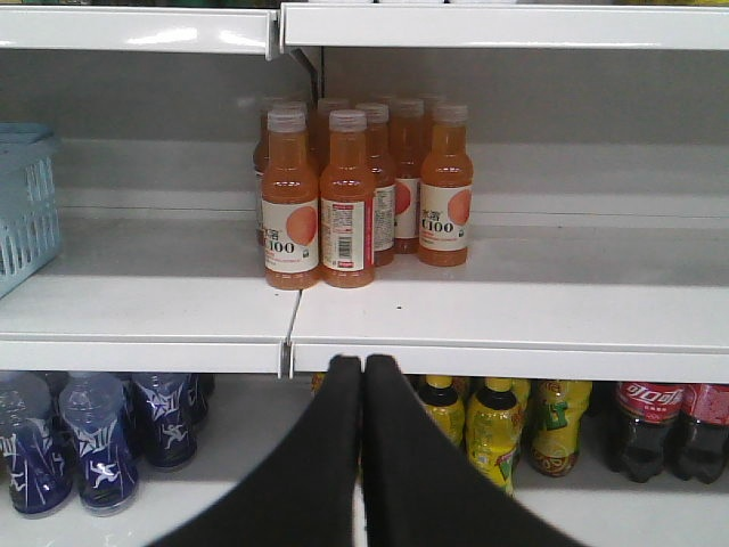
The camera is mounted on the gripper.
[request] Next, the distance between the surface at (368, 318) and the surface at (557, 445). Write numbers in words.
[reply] Three hundred fifty-five millimetres.
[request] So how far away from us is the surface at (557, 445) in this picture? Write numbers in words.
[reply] Seven hundred fifty-seven millimetres.
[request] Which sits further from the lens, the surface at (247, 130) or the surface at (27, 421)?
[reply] The surface at (247, 130).
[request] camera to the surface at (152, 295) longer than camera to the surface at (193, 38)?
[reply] Yes.
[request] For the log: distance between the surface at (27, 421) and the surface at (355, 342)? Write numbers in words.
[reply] Four hundred eighteen millimetres.
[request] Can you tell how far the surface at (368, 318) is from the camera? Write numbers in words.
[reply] Five hundred ninety-three millimetres.
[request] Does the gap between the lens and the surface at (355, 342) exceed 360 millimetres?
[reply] Yes.
